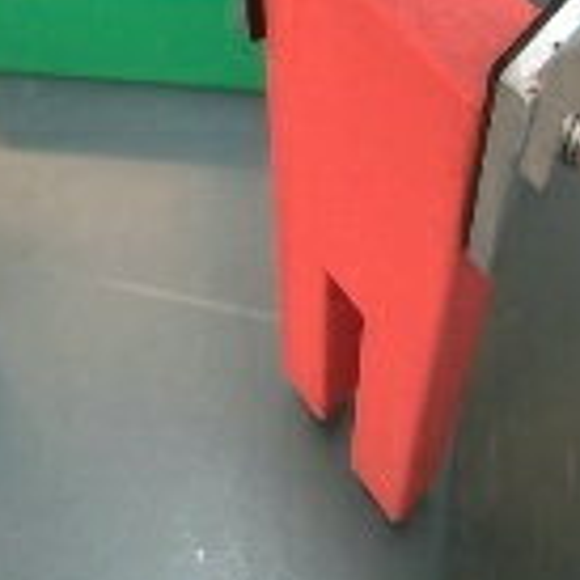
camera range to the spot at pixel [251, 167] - 32cm
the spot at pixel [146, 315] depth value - 29cm
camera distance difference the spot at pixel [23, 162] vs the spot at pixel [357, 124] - 18cm
